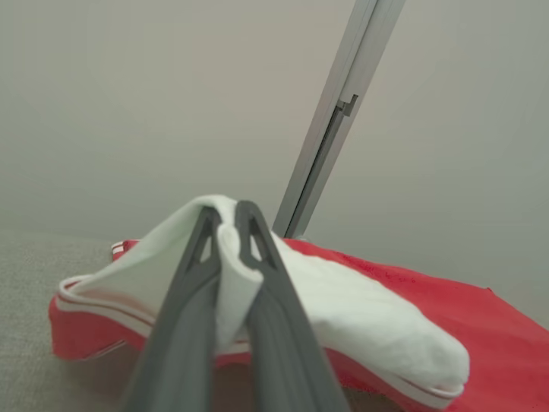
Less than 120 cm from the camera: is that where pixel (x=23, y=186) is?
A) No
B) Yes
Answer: B)
